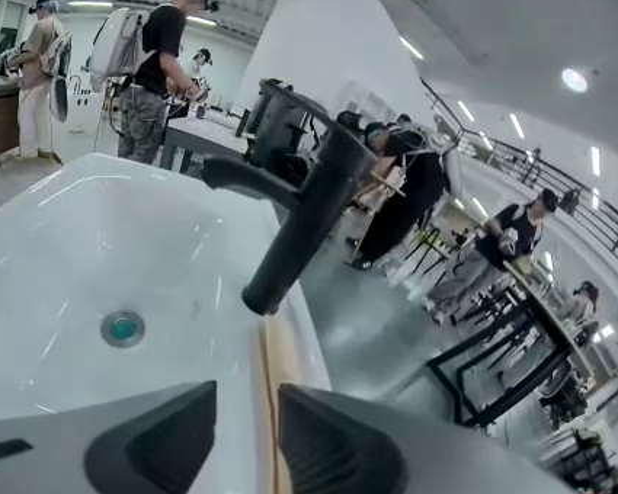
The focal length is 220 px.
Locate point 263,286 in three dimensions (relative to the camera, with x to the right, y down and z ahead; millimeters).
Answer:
(-43, 39, 211)

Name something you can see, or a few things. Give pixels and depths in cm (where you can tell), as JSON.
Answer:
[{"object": "sink", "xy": [57, 282]}, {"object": "faucet", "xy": [306, 223], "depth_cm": 18.3}, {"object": "stick", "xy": [269, 397], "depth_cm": 14.9}]

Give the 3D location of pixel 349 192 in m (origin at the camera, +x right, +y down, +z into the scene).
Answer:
(0.032, -0.042, 0.176)

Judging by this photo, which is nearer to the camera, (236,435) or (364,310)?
(236,435)

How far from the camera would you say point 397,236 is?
176.6 centimetres

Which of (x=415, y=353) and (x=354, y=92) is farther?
(x=354, y=92)

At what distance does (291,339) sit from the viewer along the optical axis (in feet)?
0.68

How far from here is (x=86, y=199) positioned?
20.7cm

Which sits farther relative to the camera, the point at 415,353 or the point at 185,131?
the point at 415,353

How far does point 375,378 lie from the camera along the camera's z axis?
967 mm

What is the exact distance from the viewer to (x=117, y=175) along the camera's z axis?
0.29m

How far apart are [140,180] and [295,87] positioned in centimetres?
318.6

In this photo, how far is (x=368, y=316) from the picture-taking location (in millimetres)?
1366

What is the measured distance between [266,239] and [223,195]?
6.05 inches

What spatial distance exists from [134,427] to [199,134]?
1.18 metres

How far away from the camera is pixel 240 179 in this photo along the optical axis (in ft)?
0.54

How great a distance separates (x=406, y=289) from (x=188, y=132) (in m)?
2.10

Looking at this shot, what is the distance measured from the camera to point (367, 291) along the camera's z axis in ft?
5.30
